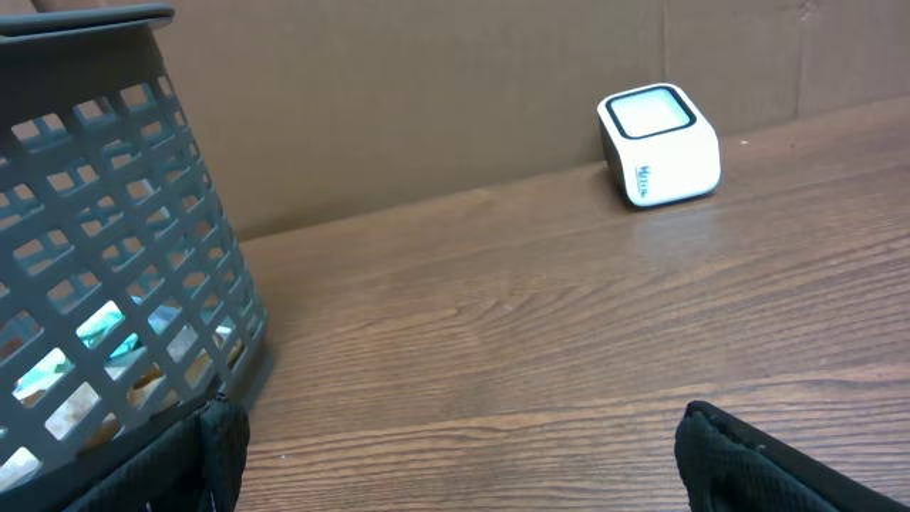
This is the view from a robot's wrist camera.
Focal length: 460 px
Question: For alignment with the grey basket at pixel (87,248), what lateral step should the arm take?
Answer: Left 19.9 centimetres

Question: Report the distance the grey basket at pixel (87,248) lies ahead of the fingertips along the gripper's heading.
Answer: 15.3 centimetres

